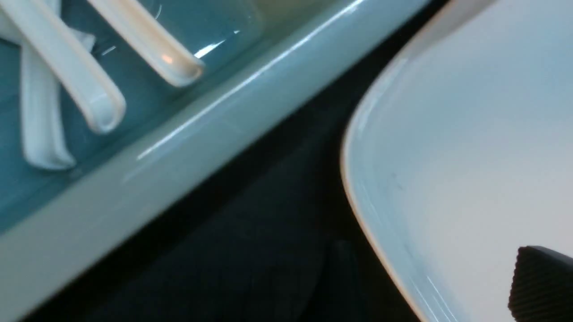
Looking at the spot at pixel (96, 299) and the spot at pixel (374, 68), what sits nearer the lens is the spot at pixel (96, 299).
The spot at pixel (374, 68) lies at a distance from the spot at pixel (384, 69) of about 0.3 inches.
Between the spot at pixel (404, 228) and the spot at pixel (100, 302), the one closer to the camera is the spot at pixel (100, 302).
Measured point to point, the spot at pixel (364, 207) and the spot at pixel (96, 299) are 4.2 inches apart.
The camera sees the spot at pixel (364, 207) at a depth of 6.6 inches.
